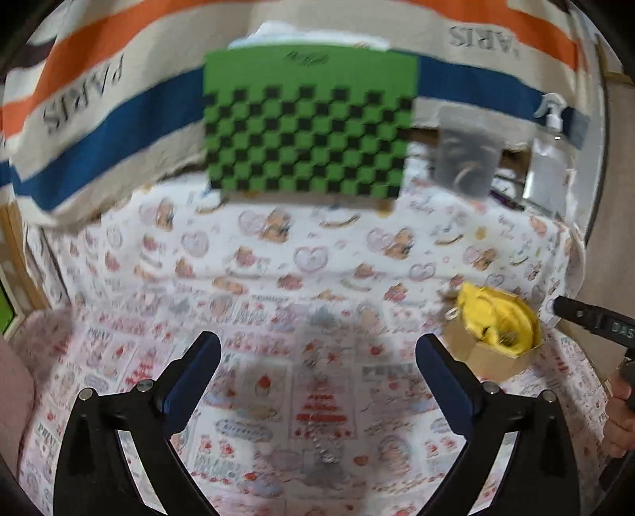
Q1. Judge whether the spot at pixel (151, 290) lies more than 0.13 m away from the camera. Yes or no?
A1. yes

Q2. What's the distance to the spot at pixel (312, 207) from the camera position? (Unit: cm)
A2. 23.2 cm

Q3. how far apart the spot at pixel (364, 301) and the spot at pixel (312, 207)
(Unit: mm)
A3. 132 mm

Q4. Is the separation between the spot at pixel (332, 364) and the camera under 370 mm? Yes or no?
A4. yes

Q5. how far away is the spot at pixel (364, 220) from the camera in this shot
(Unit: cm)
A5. 23.9 cm

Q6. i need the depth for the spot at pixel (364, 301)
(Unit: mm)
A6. 292 mm

